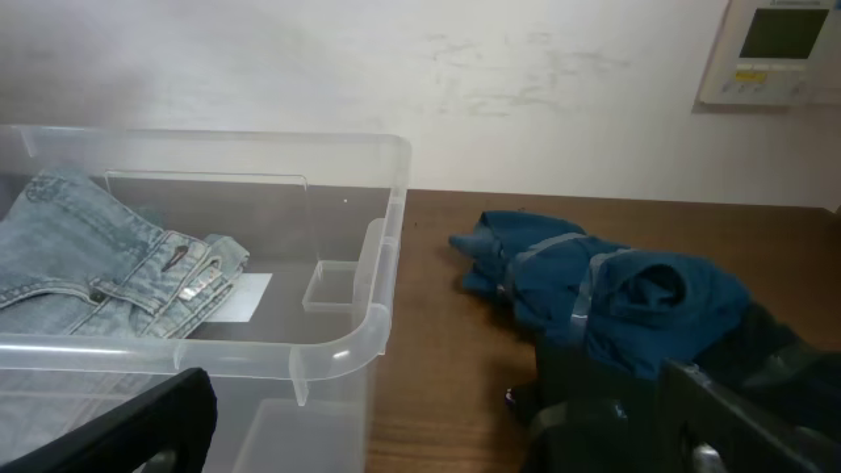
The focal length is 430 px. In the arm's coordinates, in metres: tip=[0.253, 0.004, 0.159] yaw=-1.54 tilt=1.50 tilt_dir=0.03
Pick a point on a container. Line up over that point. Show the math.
Container: at (298, 192)
Going straight down, the gripper lands: below the image
Offset right in the image ≈ -0.112 m
Offset up in the image ≈ 0.307 m
Image right, in the arm's axes = (cos(yaw), sin(yaw)) = (cos(-1.54), sin(-1.54)) = (0.031, -1.000)
Image up, in the arm's axes = (-sin(yaw), cos(yaw)) = (1.000, 0.031)
Move = offset right * image right + offset up * image up = -0.112 * (0.031, -1.000) + 0.307 * (1.000, 0.031) = (0.304, 0.122) m
New position = tip + move = (0.253, 0.004) + (0.304, 0.122) = (0.557, 0.126) m
Length of the move = sqrt(0.304^2 + 0.122^2) = 0.328 m
Lined up already (within 0.02 m)? 0.328 >= 0.02, so no
